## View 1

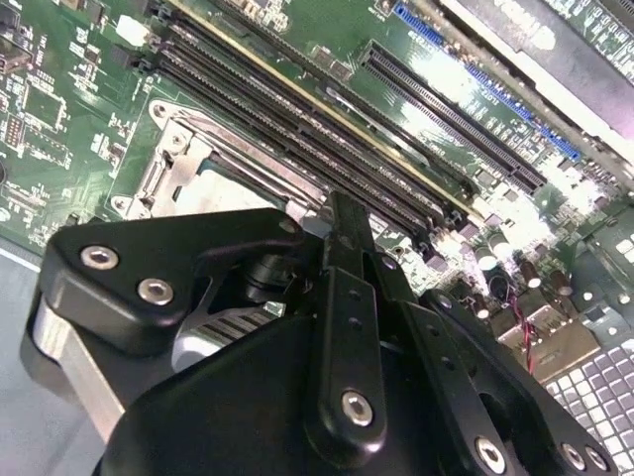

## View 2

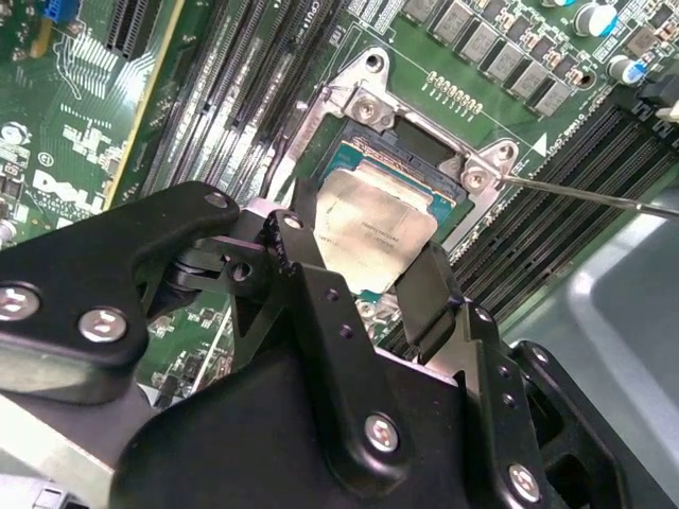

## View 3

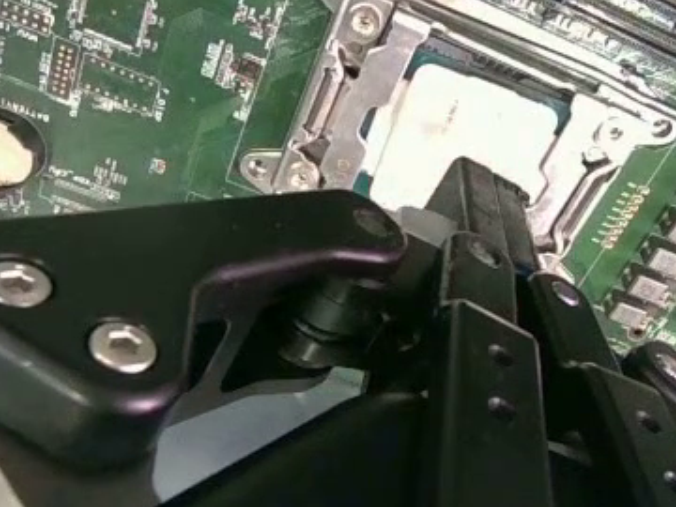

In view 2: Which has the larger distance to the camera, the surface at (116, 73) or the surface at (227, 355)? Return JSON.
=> {"estimate": "surface at (227, 355)"}
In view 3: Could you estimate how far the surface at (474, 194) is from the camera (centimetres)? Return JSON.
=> {"estimate_cm": 15.0}
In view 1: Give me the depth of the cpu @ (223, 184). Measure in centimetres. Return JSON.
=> {"estimate_cm": 17.5}
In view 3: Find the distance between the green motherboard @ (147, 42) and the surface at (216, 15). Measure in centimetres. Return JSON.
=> {"estimate_cm": 2.0}
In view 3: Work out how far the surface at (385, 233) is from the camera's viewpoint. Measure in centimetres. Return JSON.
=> {"estimate_cm": 11.5}
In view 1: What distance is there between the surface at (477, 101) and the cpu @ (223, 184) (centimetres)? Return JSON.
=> {"estimate_cm": 11.1}
